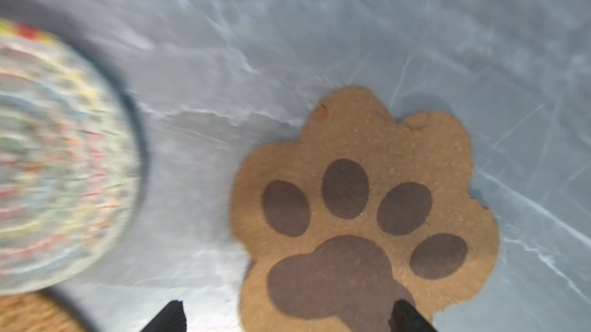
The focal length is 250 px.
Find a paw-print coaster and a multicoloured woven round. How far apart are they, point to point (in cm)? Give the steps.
Paw-print coaster: pixel (361, 226), depth ~ 11.1 cm
Multicoloured woven round: pixel (41, 158), depth ~ 10.6 cm
Offset across the image ~ 13.8 cm
Depth offset = 11.1 - 10.6 = 0.5 cm
Distance = sqrt(offset across the image**2 + depth offset**2) = sqrt(13.8**2 + 0.5**2) = 13.8 cm
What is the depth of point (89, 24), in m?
0.107
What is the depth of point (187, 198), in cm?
11.4
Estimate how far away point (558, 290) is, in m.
0.120
